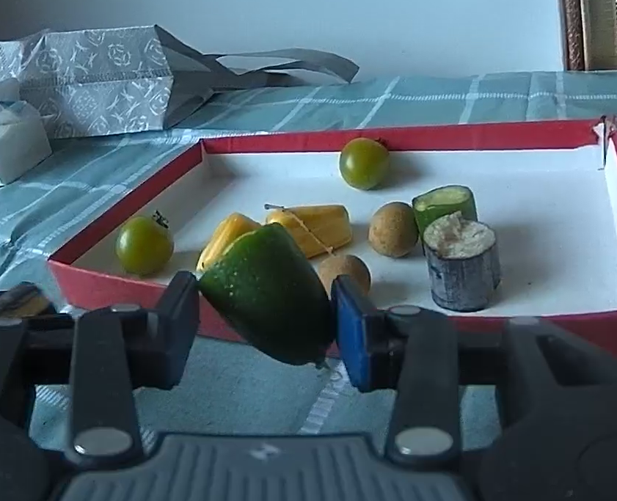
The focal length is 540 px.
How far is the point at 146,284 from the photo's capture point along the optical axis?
10.18 inches

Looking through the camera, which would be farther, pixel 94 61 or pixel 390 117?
pixel 94 61

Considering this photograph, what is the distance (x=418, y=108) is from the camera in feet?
1.627

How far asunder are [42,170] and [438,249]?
46.9 cm

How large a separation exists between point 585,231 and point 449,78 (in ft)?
1.055

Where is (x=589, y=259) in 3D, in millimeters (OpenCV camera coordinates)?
(145, 10, 258)

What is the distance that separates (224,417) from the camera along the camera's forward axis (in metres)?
0.227

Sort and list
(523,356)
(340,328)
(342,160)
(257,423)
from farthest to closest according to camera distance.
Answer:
(342,160) > (257,423) > (340,328) > (523,356)

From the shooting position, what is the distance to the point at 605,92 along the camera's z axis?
1.475 feet

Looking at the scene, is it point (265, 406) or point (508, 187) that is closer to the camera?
point (265, 406)

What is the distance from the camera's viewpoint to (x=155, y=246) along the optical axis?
1.037ft

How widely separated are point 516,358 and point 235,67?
65.3 centimetres

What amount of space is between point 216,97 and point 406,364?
0.613 meters

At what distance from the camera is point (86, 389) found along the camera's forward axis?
7.0 cm

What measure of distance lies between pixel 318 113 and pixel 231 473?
50.1 centimetres

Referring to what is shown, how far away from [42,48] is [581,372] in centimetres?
67.0

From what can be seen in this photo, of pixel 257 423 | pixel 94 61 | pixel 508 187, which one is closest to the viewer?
pixel 257 423

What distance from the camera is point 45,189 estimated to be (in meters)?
0.491

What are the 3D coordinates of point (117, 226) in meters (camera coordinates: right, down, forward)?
(-0.128, -0.014, 0.352)

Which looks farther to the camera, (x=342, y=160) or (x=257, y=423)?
(x=342, y=160)

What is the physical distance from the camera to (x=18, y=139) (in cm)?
53.8

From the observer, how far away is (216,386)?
24.4 cm

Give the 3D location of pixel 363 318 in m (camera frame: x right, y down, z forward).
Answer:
(0.010, 0.013, 0.102)
